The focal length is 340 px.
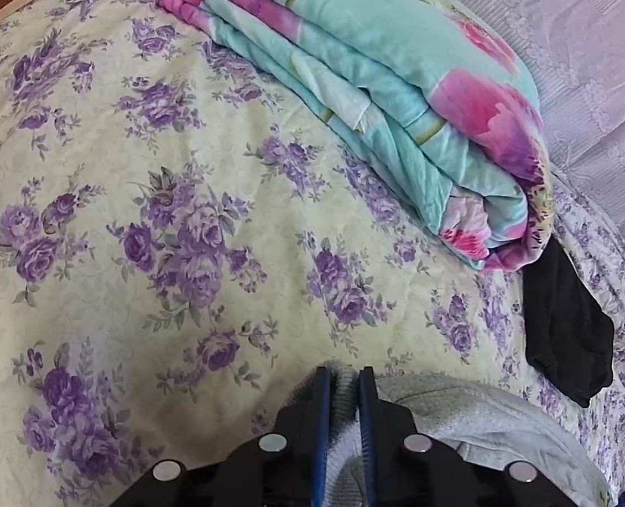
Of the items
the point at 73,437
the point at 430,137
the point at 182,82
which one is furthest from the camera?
the point at 430,137

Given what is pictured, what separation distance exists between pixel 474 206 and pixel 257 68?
19.9cm

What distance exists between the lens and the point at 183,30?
8.54 inches

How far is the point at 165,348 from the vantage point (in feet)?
0.416

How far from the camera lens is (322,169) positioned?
222mm

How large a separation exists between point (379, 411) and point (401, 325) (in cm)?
11.2

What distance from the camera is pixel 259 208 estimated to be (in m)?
0.182

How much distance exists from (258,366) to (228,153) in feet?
0.390

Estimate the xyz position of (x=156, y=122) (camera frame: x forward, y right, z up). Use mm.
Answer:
(169, -89, 76)

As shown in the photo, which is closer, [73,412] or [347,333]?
[73,412]

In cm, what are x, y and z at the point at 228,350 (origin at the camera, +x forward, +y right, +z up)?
(14.1, -3.7, -4.2)

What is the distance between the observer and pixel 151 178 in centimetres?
15.5

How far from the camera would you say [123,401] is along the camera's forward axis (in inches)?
4.22

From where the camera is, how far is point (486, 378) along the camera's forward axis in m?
0.225

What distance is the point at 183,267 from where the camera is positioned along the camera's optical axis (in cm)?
14.6

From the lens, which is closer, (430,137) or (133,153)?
(133,153)

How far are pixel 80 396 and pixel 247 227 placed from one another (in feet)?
0.372

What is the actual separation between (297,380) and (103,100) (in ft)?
0.622

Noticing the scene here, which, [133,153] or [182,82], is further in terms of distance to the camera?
[182,82]

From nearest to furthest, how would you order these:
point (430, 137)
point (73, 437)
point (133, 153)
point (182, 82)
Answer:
point (73, 437)
point (133, 153)
point (182, 82)
point (430, 137)

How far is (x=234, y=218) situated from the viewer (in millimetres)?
171

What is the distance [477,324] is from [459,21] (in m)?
0.344

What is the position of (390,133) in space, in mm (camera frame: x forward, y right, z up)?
(237, 56, 91)
